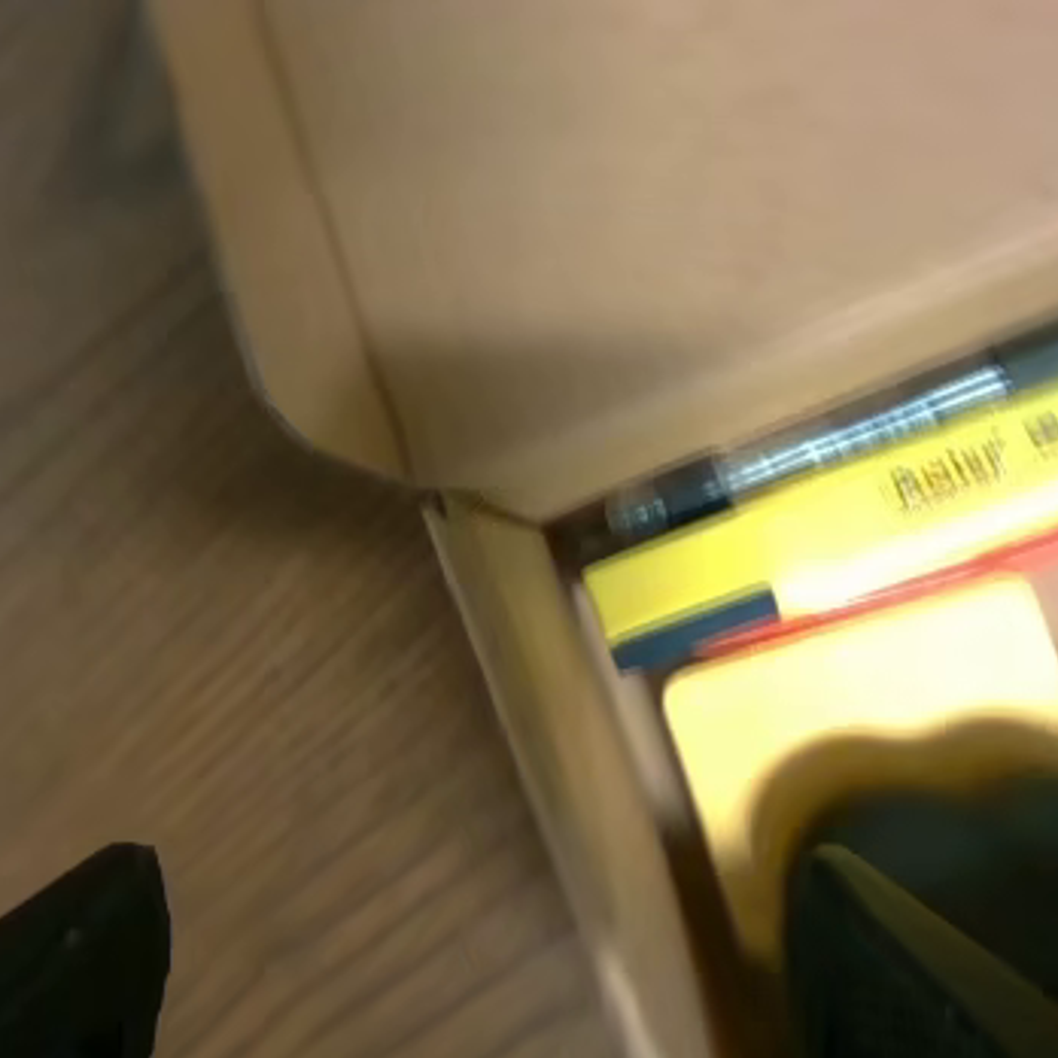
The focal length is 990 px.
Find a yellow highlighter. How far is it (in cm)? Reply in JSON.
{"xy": [916, 515], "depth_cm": 18.3}
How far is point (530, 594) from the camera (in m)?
0.167
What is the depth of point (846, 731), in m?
0.207
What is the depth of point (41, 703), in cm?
26.1
